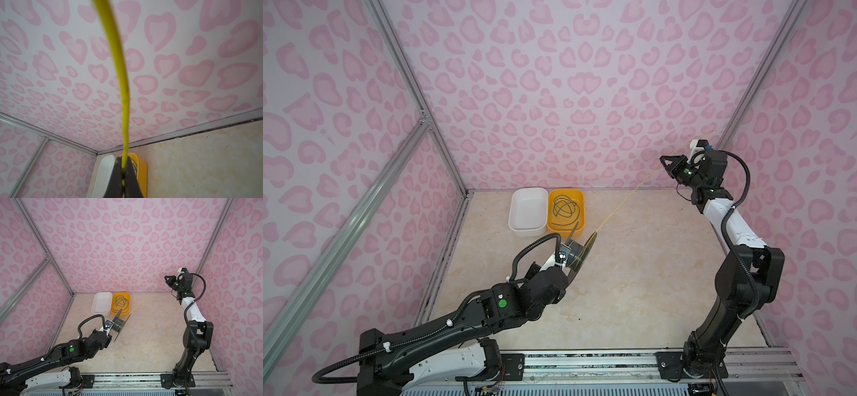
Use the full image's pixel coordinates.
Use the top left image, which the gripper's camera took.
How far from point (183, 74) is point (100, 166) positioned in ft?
2.07

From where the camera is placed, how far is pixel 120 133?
582mm

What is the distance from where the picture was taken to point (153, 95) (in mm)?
345

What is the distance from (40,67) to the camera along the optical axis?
330mm

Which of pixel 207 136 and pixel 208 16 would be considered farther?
pixel 207 136

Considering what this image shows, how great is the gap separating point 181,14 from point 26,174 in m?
0.96

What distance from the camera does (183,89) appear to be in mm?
313

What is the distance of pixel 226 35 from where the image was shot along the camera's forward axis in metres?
0.21

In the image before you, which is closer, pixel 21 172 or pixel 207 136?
pixel 207 136

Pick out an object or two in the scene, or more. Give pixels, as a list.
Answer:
- yellow cable (125,102)

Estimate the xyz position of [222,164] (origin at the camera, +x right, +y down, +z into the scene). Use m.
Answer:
(0.236, 0.161, 0.310)

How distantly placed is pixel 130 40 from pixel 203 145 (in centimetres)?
36.0

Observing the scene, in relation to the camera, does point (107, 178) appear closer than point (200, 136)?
No

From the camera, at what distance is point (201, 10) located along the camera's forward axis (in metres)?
0.19

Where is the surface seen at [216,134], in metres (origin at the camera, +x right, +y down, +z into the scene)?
(0.252, 0.100, 0.352)

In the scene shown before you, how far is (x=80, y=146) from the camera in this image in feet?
2.77

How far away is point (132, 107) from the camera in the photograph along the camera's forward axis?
0.41 meters

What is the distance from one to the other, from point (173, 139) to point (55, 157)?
2.598ft
